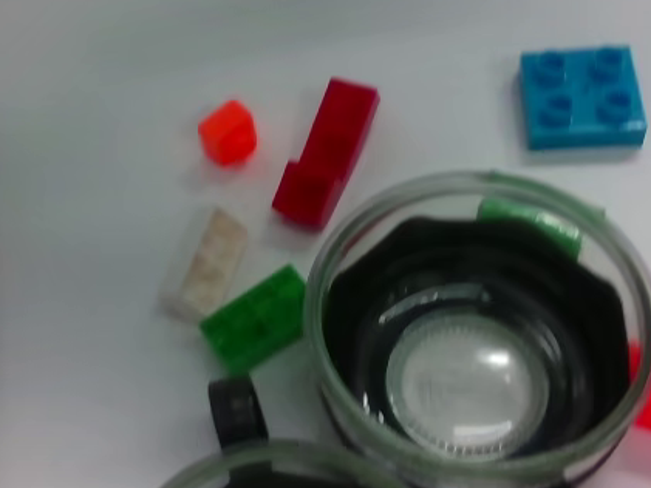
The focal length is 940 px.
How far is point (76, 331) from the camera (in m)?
0.281
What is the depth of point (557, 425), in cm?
23.5
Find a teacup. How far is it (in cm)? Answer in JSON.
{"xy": [484, 345], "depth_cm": 25.4}
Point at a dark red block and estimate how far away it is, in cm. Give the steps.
Position in the image: (327, 152)
Edge pixels: (305, 143), (355, 167)
Size in the image = √((355 - 305)² + (167 - 143)²) = 55 px
Physical size ≈ 1.7 cm
Distance = focal length · physical size / size in the image = 940 · 1.7 / 55 = 29.1 cm
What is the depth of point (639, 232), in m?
0.264
